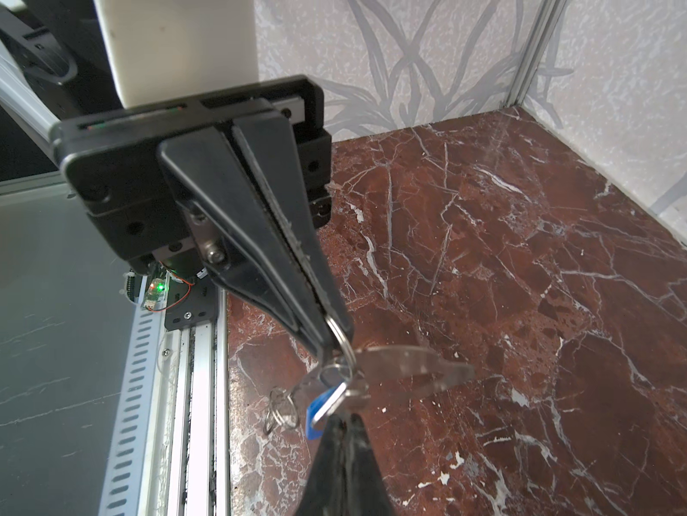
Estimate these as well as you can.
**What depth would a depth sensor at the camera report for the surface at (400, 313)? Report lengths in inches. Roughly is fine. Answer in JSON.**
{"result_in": 16}

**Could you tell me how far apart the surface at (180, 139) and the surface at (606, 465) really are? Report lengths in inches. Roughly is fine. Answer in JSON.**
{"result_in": 18}

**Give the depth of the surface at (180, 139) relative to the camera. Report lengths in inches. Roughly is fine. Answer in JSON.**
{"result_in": 4}

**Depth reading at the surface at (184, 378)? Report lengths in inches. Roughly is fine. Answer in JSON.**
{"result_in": 14}

